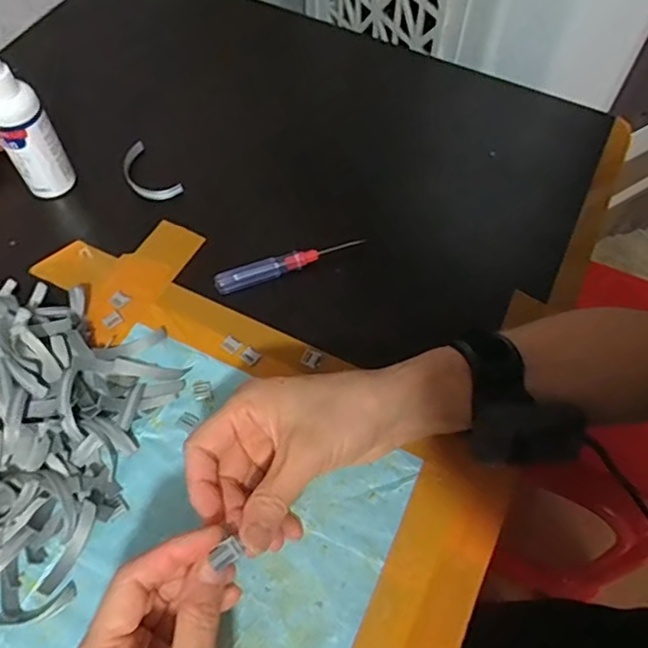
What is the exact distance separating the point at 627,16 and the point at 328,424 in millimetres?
604

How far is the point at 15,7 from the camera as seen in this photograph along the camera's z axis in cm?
58.0

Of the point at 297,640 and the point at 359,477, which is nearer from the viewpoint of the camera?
the point at 297,640

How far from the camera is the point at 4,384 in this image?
37.6 centimetres

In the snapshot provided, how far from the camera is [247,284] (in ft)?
1.46

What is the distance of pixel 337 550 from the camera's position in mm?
350

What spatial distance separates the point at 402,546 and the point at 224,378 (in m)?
0.16

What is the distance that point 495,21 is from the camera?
672 millimetres

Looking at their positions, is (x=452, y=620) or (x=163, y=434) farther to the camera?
(x=163, y=434)

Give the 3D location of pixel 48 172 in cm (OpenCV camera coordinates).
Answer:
(-22.4, -12.3, 46.7)

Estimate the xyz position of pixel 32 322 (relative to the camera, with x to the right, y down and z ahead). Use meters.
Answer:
(-0.205, -0.001, 0.404)

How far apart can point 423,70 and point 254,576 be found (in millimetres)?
504

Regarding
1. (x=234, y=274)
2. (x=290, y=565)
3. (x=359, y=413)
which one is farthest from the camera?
(x=234, y=274)

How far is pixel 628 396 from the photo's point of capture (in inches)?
14.94

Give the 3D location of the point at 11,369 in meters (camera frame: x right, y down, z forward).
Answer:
(-0.208, 0.030, 0.382)

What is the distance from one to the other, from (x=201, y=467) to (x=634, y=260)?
1362 millimetres

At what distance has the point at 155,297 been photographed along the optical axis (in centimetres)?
43.8

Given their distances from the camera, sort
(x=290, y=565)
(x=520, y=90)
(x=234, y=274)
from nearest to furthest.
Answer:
(x=290, y=565) < (x=234, y=274) < (x=520, y=90)

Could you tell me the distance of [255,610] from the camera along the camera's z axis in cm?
33.3

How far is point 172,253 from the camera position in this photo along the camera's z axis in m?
0.46

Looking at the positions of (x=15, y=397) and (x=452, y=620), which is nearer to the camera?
(x=452, y=620)

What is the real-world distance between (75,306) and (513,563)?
0.81 metres

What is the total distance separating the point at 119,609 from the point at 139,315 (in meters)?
0.23
